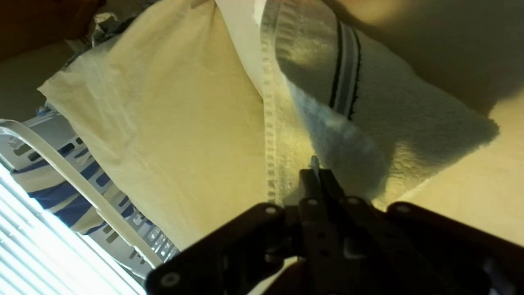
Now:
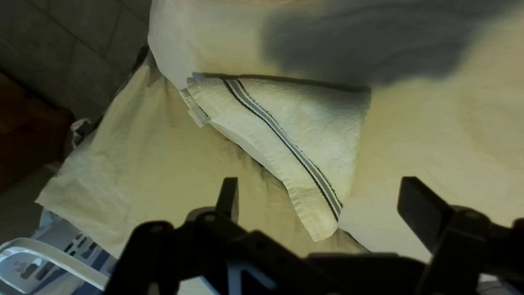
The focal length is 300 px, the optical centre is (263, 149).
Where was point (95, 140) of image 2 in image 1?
[114, 49]
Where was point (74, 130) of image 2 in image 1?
[97, 22]
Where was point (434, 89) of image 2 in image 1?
out of view
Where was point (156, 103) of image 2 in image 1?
[196, 31]
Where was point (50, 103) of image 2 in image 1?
out of view
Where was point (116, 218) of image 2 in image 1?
[117, 140]
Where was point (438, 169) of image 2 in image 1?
hidden
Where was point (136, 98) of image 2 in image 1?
[174, 18]
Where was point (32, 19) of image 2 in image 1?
out of view
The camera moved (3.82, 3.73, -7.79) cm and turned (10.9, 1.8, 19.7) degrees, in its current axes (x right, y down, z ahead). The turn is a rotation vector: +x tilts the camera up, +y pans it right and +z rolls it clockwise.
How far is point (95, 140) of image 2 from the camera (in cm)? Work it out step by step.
Match in image 1: (114, 49)
Lens distortion: small
Corrected for the turn = (114, 49) rotated by (-10.9, -1.8, -19.7) degrees = (91, 163)
Disparity in y = 163 - 140 = 23 px
Pixels from centre = 163 - 149 = 14 px
Depth = (focal length · move down - pixels from centre · move ahead) / disparity = (300 · 3.73 - 14 · (-7.79)) / 23 = (1119 - (-109.06)) / 23 = 1228.06 / 23 = 53.4 cm
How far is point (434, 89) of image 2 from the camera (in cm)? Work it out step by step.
Match in image 1: out of view, so can't triangulate
Estimated depth ≈ 28.6 cm
